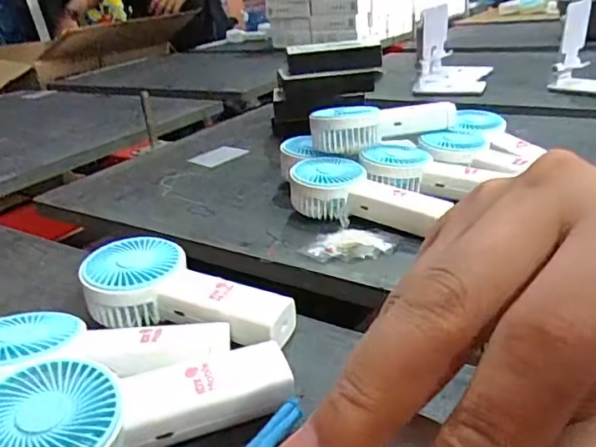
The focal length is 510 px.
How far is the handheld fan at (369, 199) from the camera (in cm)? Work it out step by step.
Edge pixels: (289, 170), (448, 211)
Real size ≈ 13.6 cm
Apparent size = √((448 - 289)² + (211 - 170)²) = 164 px
Distance = focal length · real size / apparent size = 510 · 13.6 / 164 = 42.3 cm
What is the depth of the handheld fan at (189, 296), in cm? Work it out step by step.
Edge pixels: (78, 277), (295, 304)
Real size ≈ 13.7 cm
Apparent size = √((295 - 78)² + (304 - 277)²) = 219 px
Distance = focal length · real size / apparent size = 510 · 13.7 / 219 = 31.9 cm
